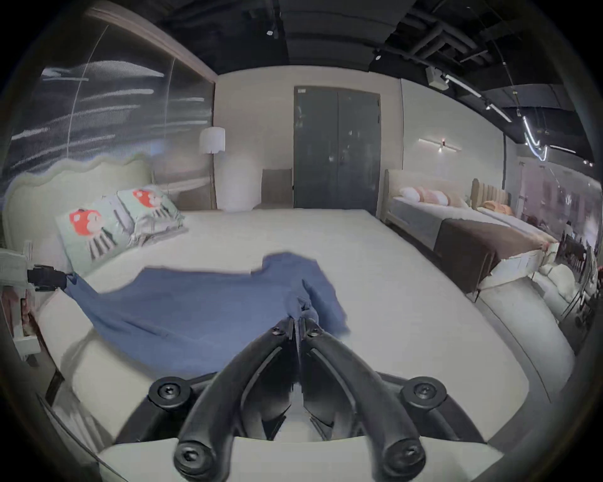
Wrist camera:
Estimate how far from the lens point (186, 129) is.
Close to 1.767 m.
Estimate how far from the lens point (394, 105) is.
Close to 2.218 m.
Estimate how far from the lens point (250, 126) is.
Close to 2.430 m.
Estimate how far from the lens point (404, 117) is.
Close to 2.276 m.
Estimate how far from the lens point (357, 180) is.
Close to 2.778 m.
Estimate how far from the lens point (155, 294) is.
Close to 0.354 m.
